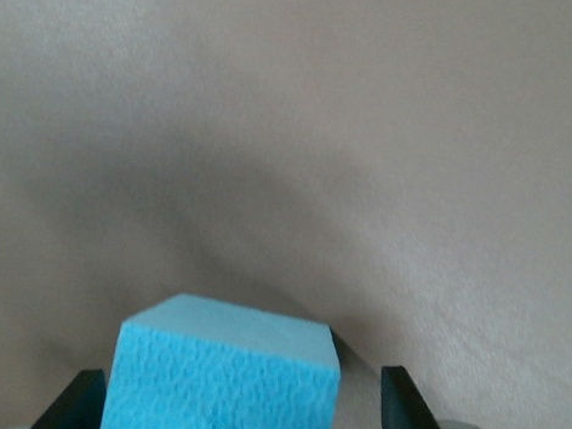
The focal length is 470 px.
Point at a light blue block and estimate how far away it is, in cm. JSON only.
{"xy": [222, 395], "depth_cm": 11.6}
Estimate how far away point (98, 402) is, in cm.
14.2
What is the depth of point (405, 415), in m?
0.121
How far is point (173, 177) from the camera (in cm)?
18.4
